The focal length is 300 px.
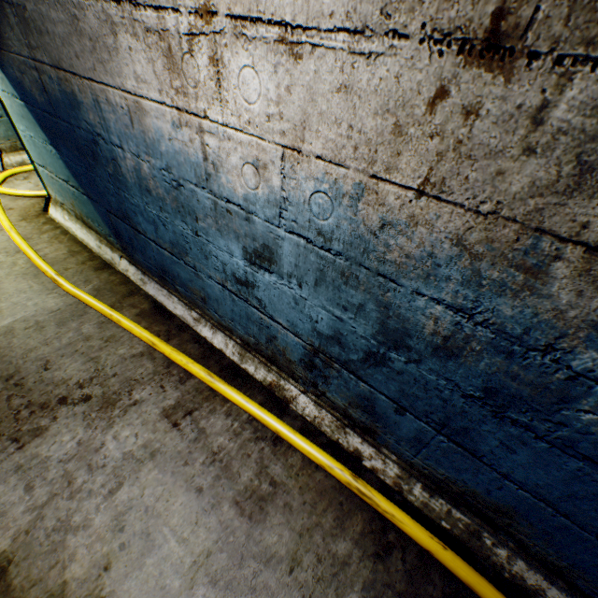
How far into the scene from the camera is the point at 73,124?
211cm

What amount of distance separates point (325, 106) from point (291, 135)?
0.17m

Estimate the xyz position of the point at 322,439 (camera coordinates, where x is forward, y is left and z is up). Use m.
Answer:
(1.91, -0.15, -0.90)

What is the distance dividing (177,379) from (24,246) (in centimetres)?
234

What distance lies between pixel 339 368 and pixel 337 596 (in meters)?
1.04

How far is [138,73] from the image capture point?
1397 millimetres

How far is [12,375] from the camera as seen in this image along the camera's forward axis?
6.77ft

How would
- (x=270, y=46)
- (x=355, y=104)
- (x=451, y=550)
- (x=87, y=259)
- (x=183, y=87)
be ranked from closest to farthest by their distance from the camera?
(x=355, y=104) < (x=270, y=46) < (x=183, y=87) < (x=451, y=550) < (x=87, y=259)

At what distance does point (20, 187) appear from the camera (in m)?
3.99

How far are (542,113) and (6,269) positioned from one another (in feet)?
12.9

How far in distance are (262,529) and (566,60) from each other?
2.06 meters

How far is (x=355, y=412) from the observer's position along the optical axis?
1.73 metres

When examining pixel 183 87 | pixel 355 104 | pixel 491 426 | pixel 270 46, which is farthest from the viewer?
pixel 183 87

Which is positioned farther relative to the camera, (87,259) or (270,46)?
(87,259)

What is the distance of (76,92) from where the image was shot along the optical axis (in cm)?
185

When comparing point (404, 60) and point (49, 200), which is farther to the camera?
point (49, 200)

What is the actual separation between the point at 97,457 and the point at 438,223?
84.0 inches

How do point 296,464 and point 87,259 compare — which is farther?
point 87,259

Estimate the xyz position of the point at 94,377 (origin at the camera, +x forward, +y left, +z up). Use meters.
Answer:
(2.10, 1.43, -0.55)

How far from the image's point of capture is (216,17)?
3.30 feet

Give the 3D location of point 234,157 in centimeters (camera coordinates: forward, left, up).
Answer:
(129, 28, 61)

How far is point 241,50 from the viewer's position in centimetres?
101

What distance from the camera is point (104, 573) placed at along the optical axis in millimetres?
1393
